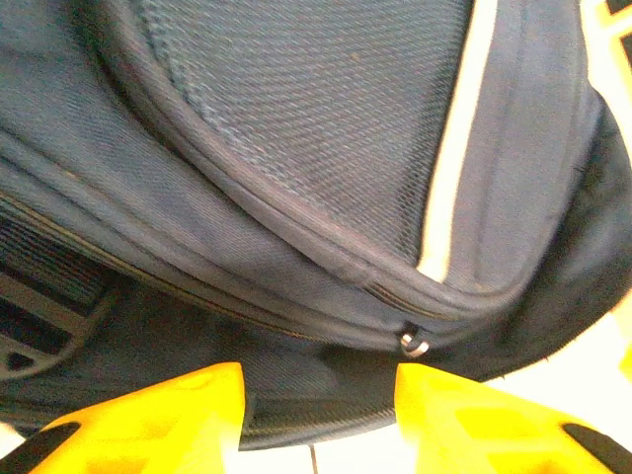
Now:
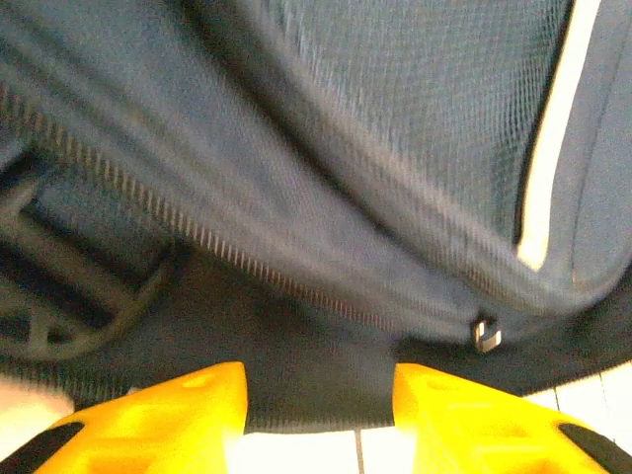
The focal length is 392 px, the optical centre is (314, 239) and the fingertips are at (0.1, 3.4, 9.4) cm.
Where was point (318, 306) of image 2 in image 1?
[255, 326]
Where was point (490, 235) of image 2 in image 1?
[389, 258]
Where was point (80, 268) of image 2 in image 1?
[32, 301]
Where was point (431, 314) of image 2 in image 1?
[356, 328]
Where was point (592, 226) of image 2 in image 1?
[495, 241]
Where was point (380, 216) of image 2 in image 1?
[296, 246]
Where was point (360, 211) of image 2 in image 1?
[282, 242]
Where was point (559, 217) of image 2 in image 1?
[460, 236]
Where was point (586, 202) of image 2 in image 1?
[489, 220]
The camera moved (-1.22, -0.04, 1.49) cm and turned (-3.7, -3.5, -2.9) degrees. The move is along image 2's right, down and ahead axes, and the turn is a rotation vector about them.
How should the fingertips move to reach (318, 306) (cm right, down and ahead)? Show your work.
Match in image 1: (255, 326)
Lens distortion: small
Without the rotation = (255, 326) rotated by (3.7, 3.5, 2.9) degrees = (276, 297)
Disparity in x = 276 − 318 = -42 px
Pixels from centre = 276 − 314 = -38 px
Depth = (focal length × move right − pixels from centre × move ahead) / disparity = (392 × (-1.22) − (-38) × 1.49) / (-42) = (-478.24 − (-56.62)) / (-42) = -421.62 / (-42) = 10.0 cm
Right of the camera = (x − centre x) × depth / focal length = (318 − 314) × 10.0 / 392 = 0.1 cm
Down from the camera = (y − centre y) × depth / focal length = (306 − 239) × 10.0 / 392 = 1.7 cm
From the fingertips = (right, down, depth) − fingertips = (0.1, 1.7, 10.0) − (0.1, 3.4, 9.4) = (0.0, -1.7, 0.6) cm
Is that point where the fingertips would close? maybe
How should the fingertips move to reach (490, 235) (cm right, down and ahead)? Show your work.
Match in image 1: (389, 258)
Lens distortion: small
Without the rotation = (389, 258) rotated by (3.7, 3.5, 2.9) degrees = (414, 237)
Disparity in x = 414 − 490 = -76 px
Pixels from centre = 414 − 314 = 100 px
Depth = (focal length × move right − pixels from centre × move ahead) / disparity = (392 × (-1.22) − 100 × 1.49) / (-76) = (-478.24 − 149) / (-76) = -627.24 / (-76) = 8.3 cm
Right of the camera = (x − centre x) × depth / focal length = (490 − 314) × 8.3 / 392 = 3.7 cm
Down from the camera = (y − centre y) × depth / focal length = (235 − 239) × 8.3 / 392 = -0.1 cm
From the fingertips = (right, down, depth) − fingertips = (3.7, -0.1, 8.3) − (0.1, 3.4, 9.4) = (3.6, -3.5, -1.1) cm
Is that point where the fingertips would close? no
